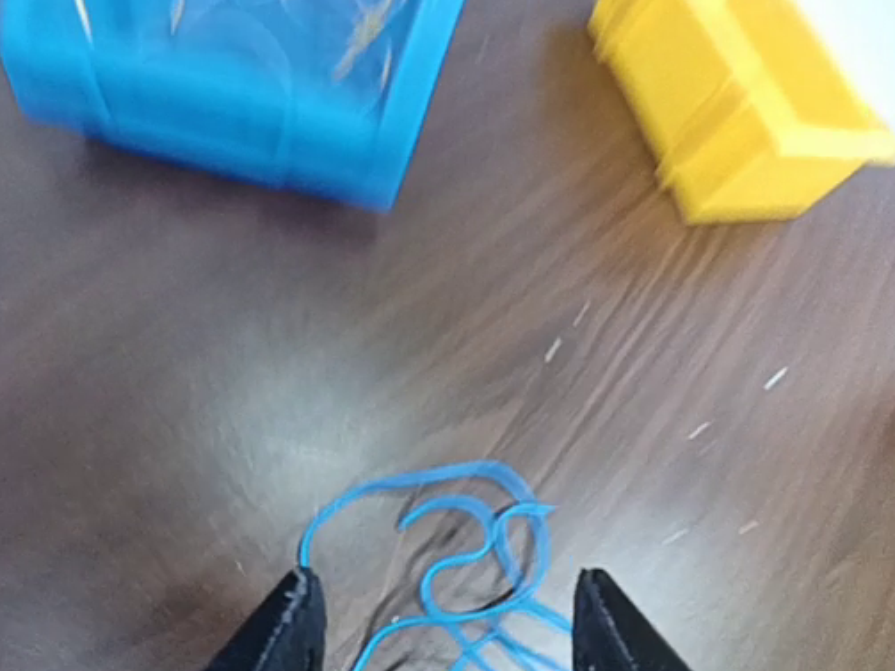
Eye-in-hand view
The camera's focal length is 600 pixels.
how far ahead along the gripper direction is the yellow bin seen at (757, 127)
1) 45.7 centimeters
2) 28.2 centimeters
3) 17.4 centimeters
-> 3)
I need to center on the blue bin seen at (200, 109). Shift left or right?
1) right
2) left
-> 2)
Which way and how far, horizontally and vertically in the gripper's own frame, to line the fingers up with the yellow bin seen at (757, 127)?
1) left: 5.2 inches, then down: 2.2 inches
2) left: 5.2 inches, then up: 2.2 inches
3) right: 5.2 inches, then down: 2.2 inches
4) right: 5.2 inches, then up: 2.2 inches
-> 4)
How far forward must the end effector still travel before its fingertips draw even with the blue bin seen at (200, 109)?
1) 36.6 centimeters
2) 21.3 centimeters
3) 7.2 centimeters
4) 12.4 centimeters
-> 4)
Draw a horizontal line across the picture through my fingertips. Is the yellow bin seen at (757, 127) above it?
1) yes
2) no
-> 1)
